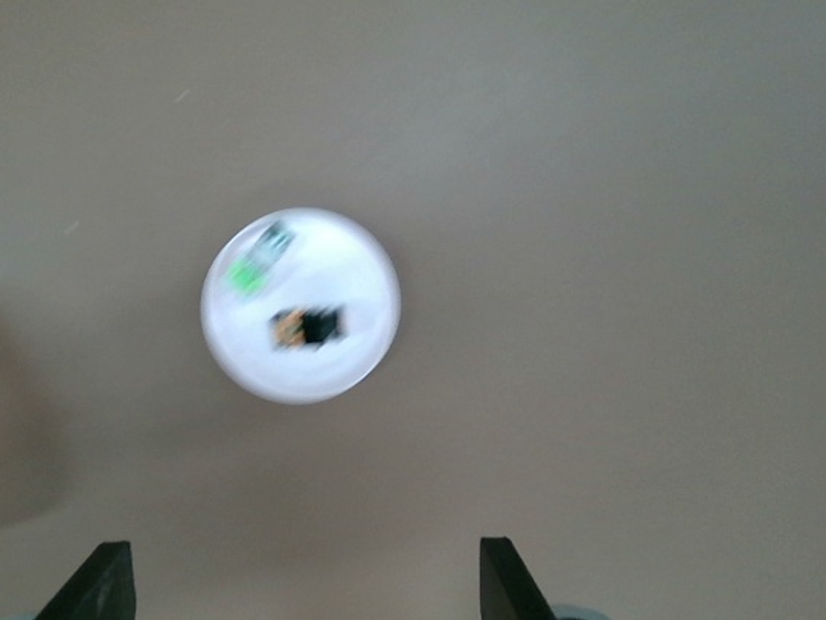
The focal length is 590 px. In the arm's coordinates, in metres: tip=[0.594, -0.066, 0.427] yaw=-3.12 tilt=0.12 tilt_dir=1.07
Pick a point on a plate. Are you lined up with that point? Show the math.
Plate: pixel (351, 273)
Spot straight below the gripper: (355, 301)
Error right in the image ≈ -0.003 m
Error up in the image ≈ 0.028 m
Image right, in the arm's axes = (cos(yaw), sin(yaw)) = (cos(-3.12), sin(-3.12)) = (-1.000, -0.022)
Image up, in the arm's axes = (-sin(yaw), cos(yaw)) = (0.022, -1.000)
Move = error right × image right + error up × image up = -0.003 × (-1.000, -0.022) + 0.028 × (0.022, -1.000) = (0.004, -0.028) m
Target = tip + move = (0.594, -0.066) + (0.004, -0.028) = (0.598, -0.094) m
Length of the move = √(0.004² + (-0.028)²) = 0.028 m
Lined up (within 0.02 m)? 0.028 ≥ 0.02, so no
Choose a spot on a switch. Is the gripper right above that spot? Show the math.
Switch: pixel (310, 323)
Spot straight below the gripper: (355, 301)
Error right in the image ≈ -0.044 m
Error up in the image ≈ -0.021 m
Image right, in the arm's axes = (cos(yaw), sin(yaw)) = (cos(-3.12), sin(-3.12)) = (-1.000, -0.022)
Image up, in the arm's axes = (-sin(yaw), cos(yaw)) = (0.022, -1.000)
Move = error right × image right + error up × image up = -0.044 × (-1.000, -0.022) + (-0.021) × (0.022, -1.000) = (0.044, 0.022) m
Target = tip + move = (0.594, -0.066) + (0.044, 0.022) = (0.638, -0.044) m
Length of the move = √(0.044² + 0.022²) = 0.049 m
Lined up (within 0.02 m)? 0.049 ≥ 0.02, so no
